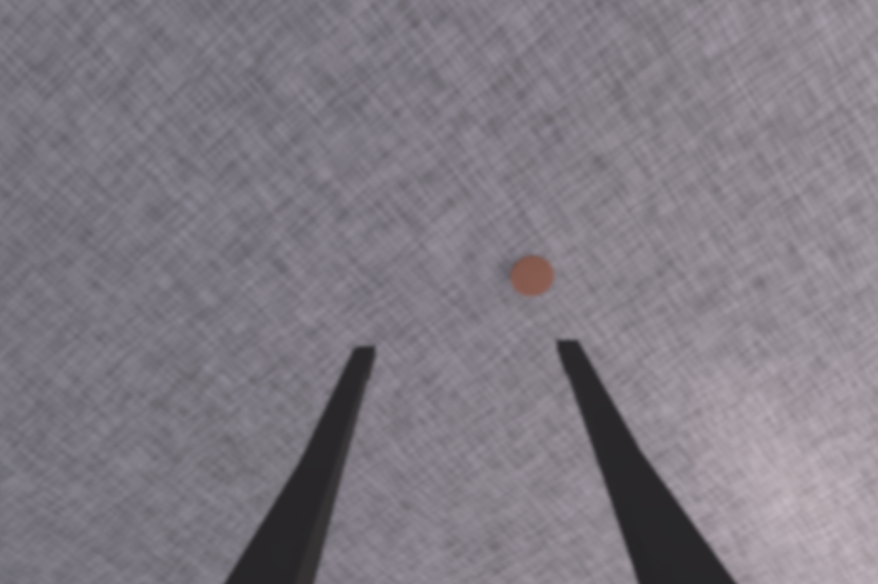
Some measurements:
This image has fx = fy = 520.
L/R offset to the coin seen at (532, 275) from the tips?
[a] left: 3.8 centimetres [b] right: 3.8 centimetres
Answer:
b
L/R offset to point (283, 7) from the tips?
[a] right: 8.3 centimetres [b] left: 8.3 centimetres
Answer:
b
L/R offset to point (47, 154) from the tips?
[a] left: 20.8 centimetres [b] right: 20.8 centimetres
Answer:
a
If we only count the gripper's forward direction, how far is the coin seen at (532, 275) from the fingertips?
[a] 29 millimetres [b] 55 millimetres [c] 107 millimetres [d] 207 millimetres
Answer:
c
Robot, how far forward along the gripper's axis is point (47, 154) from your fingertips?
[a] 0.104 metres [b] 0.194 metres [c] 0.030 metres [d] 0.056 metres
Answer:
a
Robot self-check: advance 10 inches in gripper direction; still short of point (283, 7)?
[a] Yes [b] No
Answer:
b
